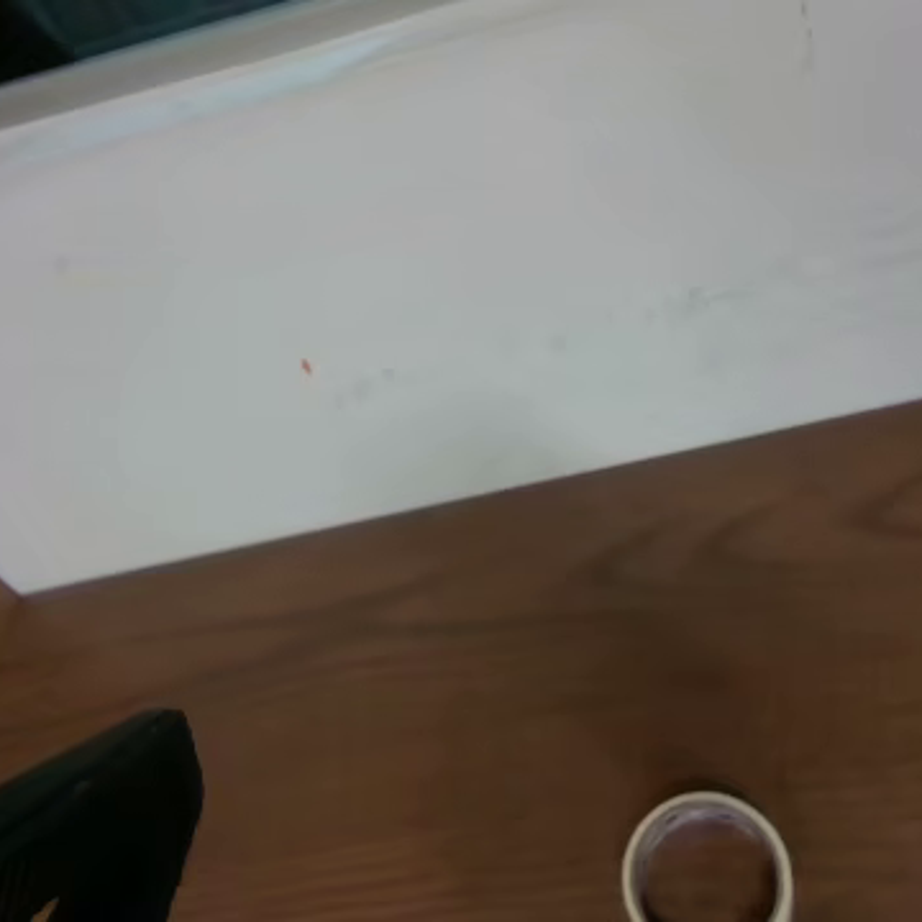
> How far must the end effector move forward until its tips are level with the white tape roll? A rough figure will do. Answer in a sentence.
The approach-axis offset between the TCP and the white tape roll is 0.27 m.
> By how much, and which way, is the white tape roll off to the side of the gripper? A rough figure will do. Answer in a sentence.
Measured left/right from the fingertips, the white tape roll sits 0.07 m to the right.
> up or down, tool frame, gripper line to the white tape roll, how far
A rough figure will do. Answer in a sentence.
Looking through the wrist camera, the vertical separation between the gripper's forward line and the white tape roll is 0.32 m down.
